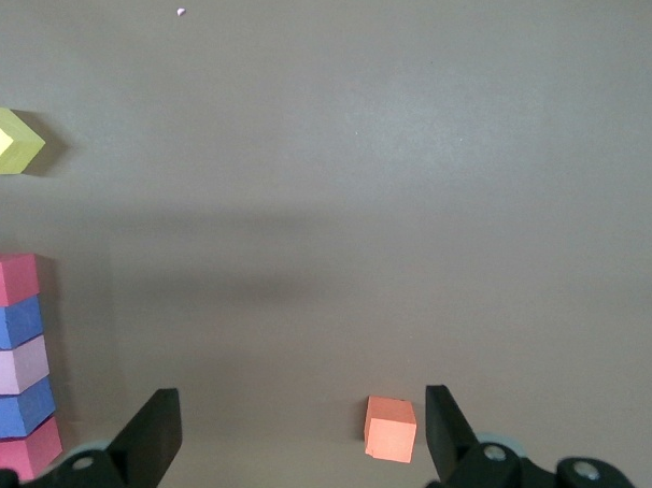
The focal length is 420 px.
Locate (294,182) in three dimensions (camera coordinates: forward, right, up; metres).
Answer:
(0.557, -0.042, 0.083)

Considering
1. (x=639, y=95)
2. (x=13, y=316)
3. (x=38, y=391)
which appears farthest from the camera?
(x=38, y=391)

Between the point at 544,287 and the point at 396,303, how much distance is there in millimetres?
206

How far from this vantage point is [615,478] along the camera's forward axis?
0.303ft

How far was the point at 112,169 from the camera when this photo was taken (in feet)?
1.853

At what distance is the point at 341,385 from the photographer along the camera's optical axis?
60.8 centimetres

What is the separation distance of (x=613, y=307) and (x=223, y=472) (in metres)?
0.623

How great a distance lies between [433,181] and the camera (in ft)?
1.802

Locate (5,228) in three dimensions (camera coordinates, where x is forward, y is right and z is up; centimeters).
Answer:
(58.6, -45.0, 2.2)

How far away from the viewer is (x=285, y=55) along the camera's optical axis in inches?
20.82

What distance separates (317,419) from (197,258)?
296 mm

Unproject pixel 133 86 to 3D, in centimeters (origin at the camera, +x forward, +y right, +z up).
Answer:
(54.4, -25.2, 20.7)

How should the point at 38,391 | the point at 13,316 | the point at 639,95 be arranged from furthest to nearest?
1. the point at 38,391
2. the point at 13,316
3. the point at 639,95

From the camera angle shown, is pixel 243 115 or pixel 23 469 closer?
pixel 243 115

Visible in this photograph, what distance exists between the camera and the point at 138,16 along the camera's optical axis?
0.527m

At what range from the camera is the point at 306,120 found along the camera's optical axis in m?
0.543

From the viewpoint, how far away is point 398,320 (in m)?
0.586

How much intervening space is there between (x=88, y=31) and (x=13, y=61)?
0.109 metres

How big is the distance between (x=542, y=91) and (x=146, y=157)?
525 mm

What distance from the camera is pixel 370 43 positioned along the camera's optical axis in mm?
522

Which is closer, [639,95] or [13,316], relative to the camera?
[639,95]
